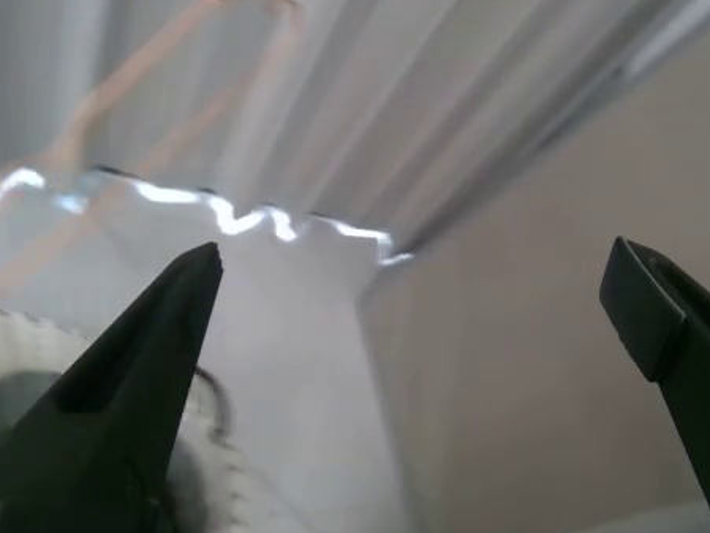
Query: Camera distance of pixel <441, 141> in metres?
Result: about 1.521 metres
Query: Next: pixel <649, 136> or pixel <435, 470>, which is closer to the camera?
Result: pixel <649, 136>
Query: how far away is pixel <141, 100> from the camera in this shot
Use metres.
Result: about 1.190 metres
Query: is pixel <476, 527> behind pixel <33, 366> depth-wise
(Y/N)
Result: Y
